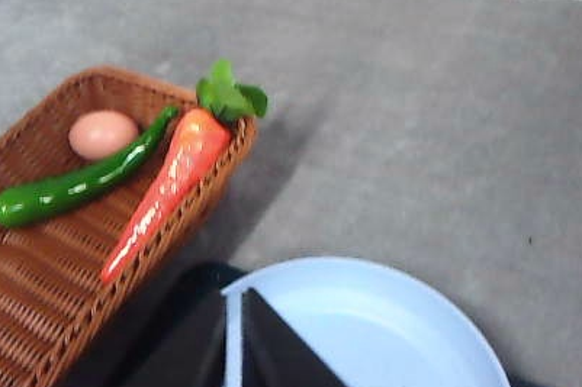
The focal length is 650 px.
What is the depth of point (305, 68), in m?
0.622
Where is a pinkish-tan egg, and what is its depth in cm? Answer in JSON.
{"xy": [100, 132], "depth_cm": 52.4}
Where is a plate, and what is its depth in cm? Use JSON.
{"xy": [398, 342], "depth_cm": 39.6}
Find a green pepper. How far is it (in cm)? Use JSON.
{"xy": [31, 203], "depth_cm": 49.1}
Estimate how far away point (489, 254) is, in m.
0.437
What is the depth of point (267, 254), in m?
0.473
